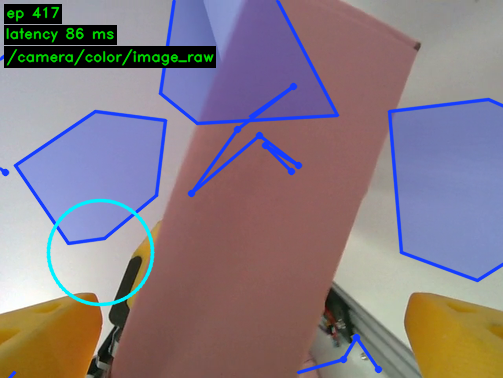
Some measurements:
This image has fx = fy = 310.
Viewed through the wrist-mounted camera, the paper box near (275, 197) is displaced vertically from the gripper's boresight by 3.7 cm up.
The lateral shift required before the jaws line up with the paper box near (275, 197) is 0.5 cm to the right.
